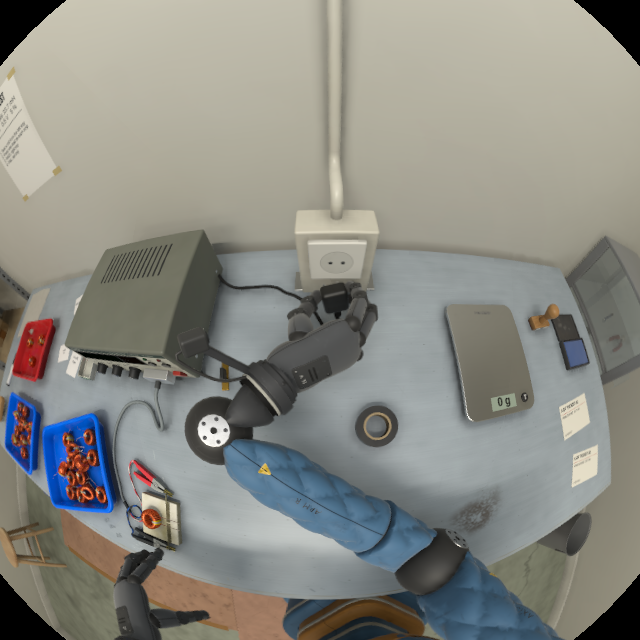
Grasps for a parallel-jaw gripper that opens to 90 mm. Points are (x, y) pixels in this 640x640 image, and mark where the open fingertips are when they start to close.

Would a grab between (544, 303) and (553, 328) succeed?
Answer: Yes

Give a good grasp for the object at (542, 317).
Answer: [[544, 305], [553, 325]]

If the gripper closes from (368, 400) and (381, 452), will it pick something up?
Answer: Yes

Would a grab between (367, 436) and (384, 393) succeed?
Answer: No

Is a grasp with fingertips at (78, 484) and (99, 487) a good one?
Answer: No

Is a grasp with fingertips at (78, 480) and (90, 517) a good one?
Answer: Yes

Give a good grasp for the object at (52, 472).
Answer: [[78, 439], [83, 409]]

